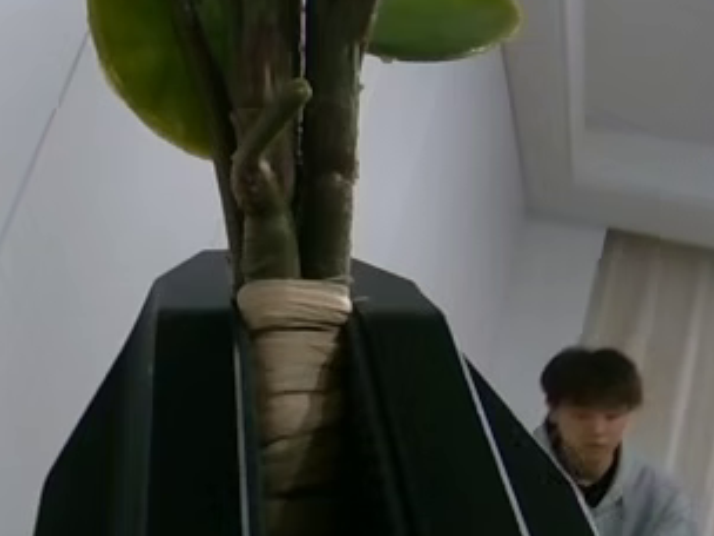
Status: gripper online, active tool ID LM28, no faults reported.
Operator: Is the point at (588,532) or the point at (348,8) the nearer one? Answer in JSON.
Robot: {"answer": "point at (588,532)"}
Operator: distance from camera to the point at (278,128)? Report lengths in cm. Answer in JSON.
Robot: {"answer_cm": 8.5}
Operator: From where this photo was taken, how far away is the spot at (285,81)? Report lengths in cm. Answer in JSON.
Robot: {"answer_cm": 9.0}
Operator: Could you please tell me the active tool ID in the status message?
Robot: The active tool ID is LM28.
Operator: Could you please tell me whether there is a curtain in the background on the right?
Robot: Yes, there is a curtain hanging in the background on the right.
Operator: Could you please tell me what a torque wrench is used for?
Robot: A torque wrench is used to tighten a nut or bolt to a specific torque.
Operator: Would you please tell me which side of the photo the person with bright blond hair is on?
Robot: The person on the right side of the photo actually has dark hair, not bright blond hair.
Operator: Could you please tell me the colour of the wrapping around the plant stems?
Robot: The wrapping around the stems is beige.
